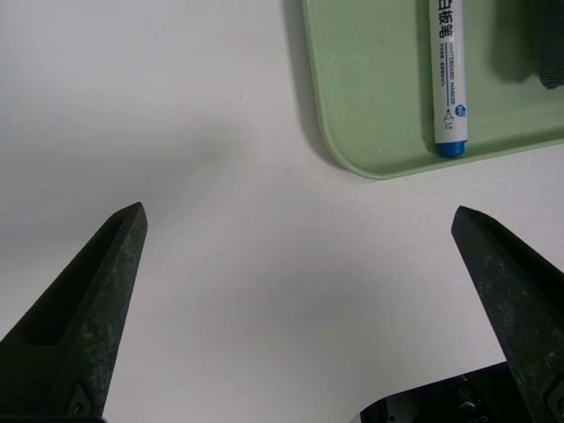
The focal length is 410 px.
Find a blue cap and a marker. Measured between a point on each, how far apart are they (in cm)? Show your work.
Blue cap: at (450, 149), depth ≈ 22.1 cm
Marker: at (456, 112), depth ≈ 21.4 cm
Gap in the image plane ≈ 1.8 cm
Depth gap = 22.1 - 21.4 = 0.7 cm
Total distance = sqrt(gap in the image plane^2 + depth gap^2) = sqrt(1.8^2 + 0.7^2) = 1.9 cm
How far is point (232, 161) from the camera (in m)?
0.214
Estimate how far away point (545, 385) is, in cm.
8.2
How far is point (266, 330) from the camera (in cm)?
23.7
